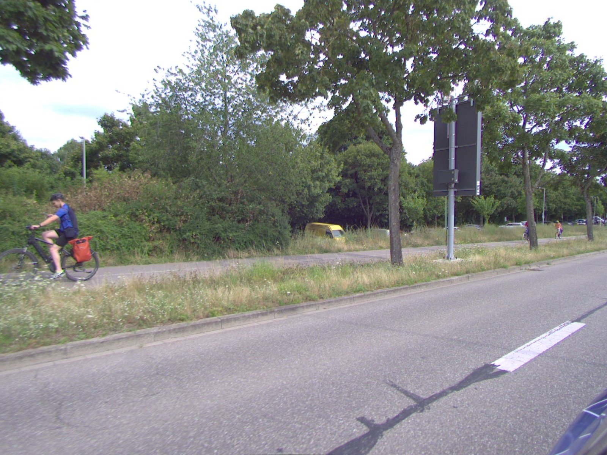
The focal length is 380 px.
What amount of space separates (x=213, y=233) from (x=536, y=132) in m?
17.7

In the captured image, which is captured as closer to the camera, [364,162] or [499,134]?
[499,134]

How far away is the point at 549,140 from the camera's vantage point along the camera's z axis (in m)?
19.5

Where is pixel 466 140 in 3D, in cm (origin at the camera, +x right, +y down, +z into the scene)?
(562, -291, 1315)

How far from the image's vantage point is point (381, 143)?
38.0 ft

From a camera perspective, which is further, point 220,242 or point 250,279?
point 220,242

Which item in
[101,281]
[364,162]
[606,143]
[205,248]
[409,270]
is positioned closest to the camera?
[101,281]

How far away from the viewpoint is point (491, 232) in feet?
91.2

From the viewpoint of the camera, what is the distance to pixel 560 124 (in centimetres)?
2089

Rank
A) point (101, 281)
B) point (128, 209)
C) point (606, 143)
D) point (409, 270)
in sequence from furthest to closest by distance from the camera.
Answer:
point (606, 143) > point (128, 209) > point (409, 270) > point (101, 281)

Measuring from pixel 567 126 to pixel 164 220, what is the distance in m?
21.6

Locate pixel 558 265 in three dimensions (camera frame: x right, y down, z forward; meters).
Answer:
(9.40, 1.35, 14.20)

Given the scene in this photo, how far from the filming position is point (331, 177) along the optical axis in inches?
1318

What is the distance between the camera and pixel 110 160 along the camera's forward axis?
26.6m

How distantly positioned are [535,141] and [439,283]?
16990mm

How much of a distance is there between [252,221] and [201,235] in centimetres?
267

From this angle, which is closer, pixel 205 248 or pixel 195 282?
pixel 195 282

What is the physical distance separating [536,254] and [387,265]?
8.00 metres

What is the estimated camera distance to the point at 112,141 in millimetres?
25132

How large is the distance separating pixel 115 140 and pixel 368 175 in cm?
2434

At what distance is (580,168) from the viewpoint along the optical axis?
26.7 meters

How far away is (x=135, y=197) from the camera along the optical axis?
1232 cm

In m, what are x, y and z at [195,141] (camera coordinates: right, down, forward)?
(-4.47, -3.43, 15.42)
